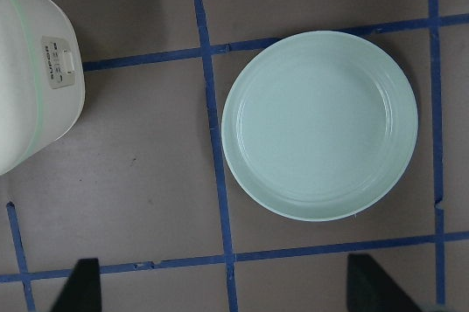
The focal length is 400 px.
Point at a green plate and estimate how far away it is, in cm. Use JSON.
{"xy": [320, 118], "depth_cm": 43.5}
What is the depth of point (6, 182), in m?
0.470
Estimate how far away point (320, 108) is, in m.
0.433
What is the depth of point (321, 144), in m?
0.439
